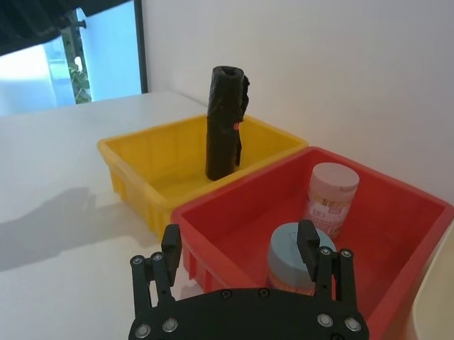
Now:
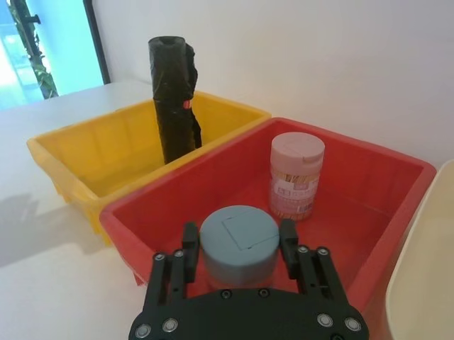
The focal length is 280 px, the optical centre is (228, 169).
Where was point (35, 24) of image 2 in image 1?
[80, 28]
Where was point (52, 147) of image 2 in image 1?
[115, 150]
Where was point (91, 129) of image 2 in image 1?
[147, 137]
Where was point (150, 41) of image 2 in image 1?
[214, 69]
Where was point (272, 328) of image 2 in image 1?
on the gripper
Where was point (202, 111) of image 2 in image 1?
[245, 132]
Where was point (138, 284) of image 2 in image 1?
[190, 278]
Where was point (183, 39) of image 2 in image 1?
[242, 71]
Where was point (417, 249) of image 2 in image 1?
[433, 279]
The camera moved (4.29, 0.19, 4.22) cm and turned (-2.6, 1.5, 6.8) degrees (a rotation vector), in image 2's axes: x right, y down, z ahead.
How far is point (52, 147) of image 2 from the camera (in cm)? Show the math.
Match in image 1: (115, 150)
Lens distortion: small
Corrected for the turn = (115, 150) rotated by (2.6, -1.5, -6.8) degrees = (104, 151)
Disparity in x = 104 - 52 = 52 px
Pixels from centre = 104 - 228 = -124 px
Depth = (focal length * move right - pixels from centre * move ahead) / disparity = (280 * 4.29 - (-124) * 4.22) / 52 = (1201.2 - (-523.28)) / 52 = 1724.48 / 52 = 33.2 cm
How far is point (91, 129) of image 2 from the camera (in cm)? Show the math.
Match in image 1: (147, 137)
Lens distortion: small
Corrected for the turn = (147, 137) rotated by (2.6, -1.5, -6.8) degrees = (135, 134)
Disparity in x = 135 - 91 = 44 px
Pixels from centre = 135 - 228 = -93 px
Depth = (focal length * move right - pixels from centre * move ahead) / disparity = (280 * 4.29 - (-93) * 4.22) / 44 = (1201.2 - (-392.46)) / 44 = 1593.66 / 44 = 36.2 cm
